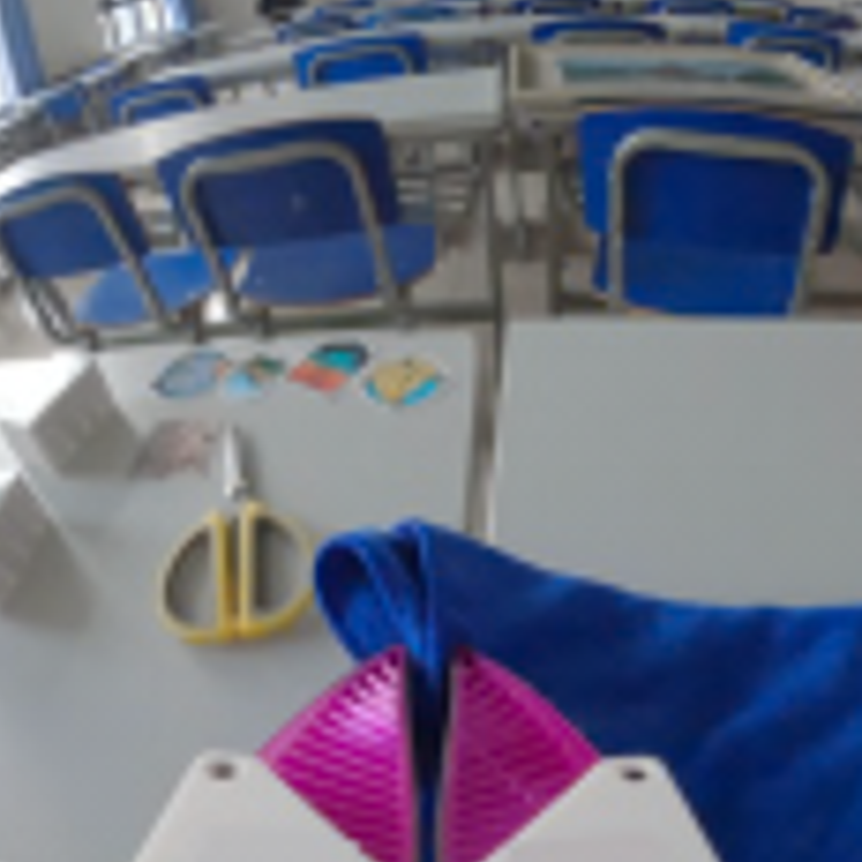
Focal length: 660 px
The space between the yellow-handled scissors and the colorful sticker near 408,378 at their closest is 9.5 cm.
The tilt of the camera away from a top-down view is 49°.
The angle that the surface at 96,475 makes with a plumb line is 90°.
